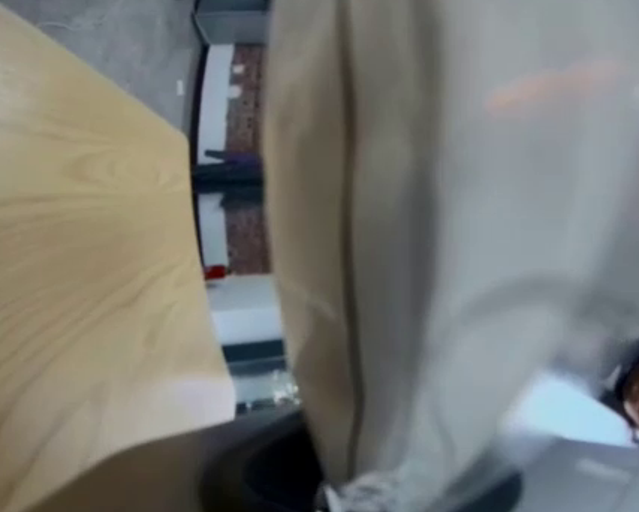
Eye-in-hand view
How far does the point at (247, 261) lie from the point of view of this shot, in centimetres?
230.2 cm
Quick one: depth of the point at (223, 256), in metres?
2.245 m
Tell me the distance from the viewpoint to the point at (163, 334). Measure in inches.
9.9 in
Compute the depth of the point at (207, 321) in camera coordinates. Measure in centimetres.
42.9 cm
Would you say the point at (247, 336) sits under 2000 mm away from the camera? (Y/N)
Y
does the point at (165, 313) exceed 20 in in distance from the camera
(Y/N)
N
